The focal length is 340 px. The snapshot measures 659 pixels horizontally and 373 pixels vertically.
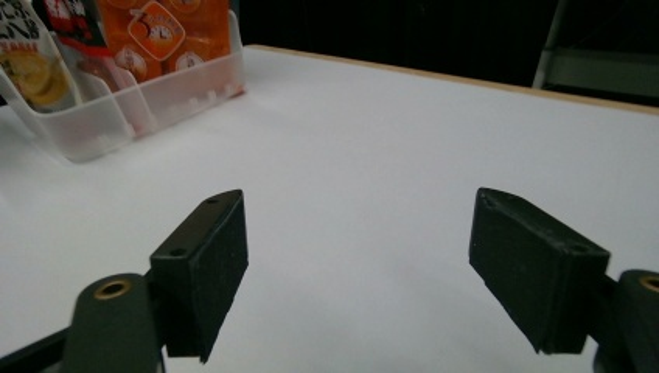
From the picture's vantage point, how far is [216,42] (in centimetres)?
39.7

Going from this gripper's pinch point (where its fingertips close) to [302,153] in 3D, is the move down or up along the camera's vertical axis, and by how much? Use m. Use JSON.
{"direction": "up", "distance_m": 0.039}

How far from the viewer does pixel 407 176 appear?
0.256 metres

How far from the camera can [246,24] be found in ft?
4.869

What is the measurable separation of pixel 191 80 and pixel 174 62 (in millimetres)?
54

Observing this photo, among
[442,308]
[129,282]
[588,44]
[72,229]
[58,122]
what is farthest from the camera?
[588,44]

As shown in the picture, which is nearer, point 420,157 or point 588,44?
point 420,157

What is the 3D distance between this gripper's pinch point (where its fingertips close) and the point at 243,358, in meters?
0.094

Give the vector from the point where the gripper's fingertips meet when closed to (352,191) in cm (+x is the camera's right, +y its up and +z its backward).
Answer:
(0.8, 0.5, -13.4)

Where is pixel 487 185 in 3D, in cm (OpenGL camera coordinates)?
(11.3, 0.1, -23.8)

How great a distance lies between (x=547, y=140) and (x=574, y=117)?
0.195ft

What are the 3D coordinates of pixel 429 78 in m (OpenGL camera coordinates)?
(0.128, 0.138, -0.425)

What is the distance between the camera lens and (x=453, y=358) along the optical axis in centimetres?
14.5

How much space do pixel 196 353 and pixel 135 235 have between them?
18.8 cm

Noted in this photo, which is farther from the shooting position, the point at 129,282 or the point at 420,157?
the point at 420,157

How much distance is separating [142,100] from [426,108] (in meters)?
0.287

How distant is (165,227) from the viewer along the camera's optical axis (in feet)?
0.758

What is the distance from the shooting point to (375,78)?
0.440 metres

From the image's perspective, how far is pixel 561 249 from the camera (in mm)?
67

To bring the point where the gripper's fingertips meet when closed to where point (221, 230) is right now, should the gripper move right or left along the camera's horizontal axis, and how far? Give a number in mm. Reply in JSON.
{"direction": "left", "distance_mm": 34}

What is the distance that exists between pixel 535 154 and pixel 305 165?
184 mm

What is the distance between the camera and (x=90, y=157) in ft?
1.038

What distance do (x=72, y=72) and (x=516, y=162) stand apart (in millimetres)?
437

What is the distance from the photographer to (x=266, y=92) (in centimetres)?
42.9

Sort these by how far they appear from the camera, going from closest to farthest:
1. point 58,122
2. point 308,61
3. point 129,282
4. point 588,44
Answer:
point 129,282
point 58,122
point 308,61
point 588,44

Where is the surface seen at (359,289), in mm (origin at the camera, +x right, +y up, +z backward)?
(17, -54, -177)

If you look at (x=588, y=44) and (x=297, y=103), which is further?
(x=588, y=44)
